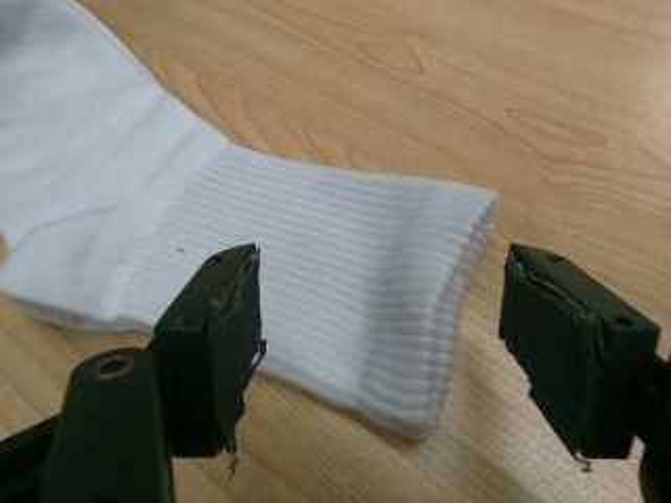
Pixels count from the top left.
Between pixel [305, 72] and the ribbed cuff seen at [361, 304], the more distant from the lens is pixel [305, 72].
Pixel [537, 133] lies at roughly 167 millimetres from the camera.
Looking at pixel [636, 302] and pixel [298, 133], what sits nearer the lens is pixel [636, 302].
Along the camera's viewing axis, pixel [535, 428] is 123 millimetres out.
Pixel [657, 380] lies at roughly 68 millimetres from the camera.
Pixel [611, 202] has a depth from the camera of 151 millimetres.
